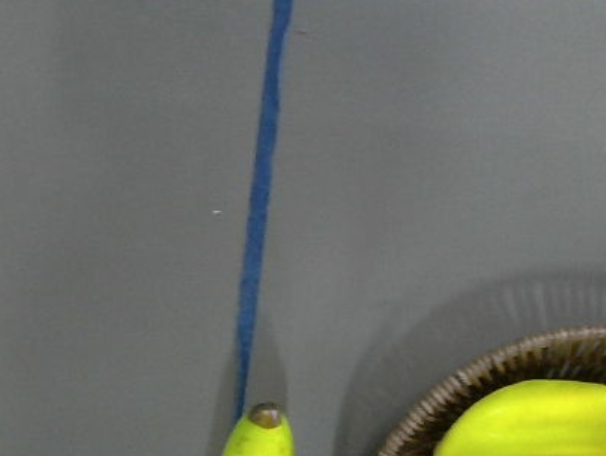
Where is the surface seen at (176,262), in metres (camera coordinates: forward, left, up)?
(0.357, 0.065, -0.018)

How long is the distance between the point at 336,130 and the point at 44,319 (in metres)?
0.179

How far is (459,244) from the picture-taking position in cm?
35.6

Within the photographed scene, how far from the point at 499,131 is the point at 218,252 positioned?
0.155 meters

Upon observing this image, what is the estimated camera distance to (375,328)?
1.181ft

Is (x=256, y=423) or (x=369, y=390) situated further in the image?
(x=369, y=390)

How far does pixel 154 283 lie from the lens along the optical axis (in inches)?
14.09

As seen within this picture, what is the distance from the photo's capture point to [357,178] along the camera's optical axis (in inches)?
13.88

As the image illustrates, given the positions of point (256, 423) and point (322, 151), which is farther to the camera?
point (322, 151)

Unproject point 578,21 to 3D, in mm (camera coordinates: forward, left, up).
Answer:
(345, -137, 103)

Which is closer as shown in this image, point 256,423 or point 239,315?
point 256,423

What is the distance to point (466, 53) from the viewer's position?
347mm

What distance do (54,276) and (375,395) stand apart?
0.176m

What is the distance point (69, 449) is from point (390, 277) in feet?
0.619

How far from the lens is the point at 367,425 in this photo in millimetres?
365

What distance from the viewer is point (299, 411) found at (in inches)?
14.35

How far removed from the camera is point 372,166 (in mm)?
352

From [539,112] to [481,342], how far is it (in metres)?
0.120

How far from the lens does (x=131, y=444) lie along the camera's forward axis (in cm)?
36.6

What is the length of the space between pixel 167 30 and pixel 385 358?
0.658 feet

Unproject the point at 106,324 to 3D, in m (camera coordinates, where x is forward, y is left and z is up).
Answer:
(0.360, 0.102, -0.050)
